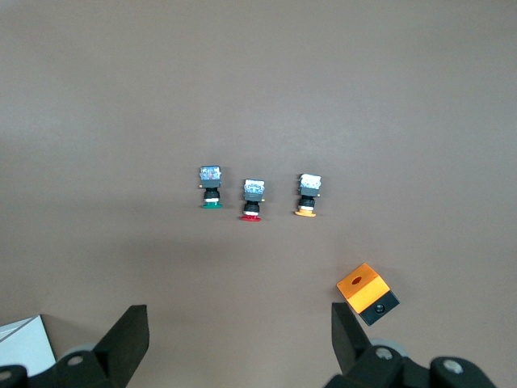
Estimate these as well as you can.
Which way must you shift to be aligned with the orange block located at (363, 286): left or right?
1. right
2. left
1. right
Forward distance along the approach axis, fingertips to the orange block located at (363, 286)?
1. 31.4 in
2. 68.8 in
3. 6.6 in
4. 14.4 in
4. 14.4 in
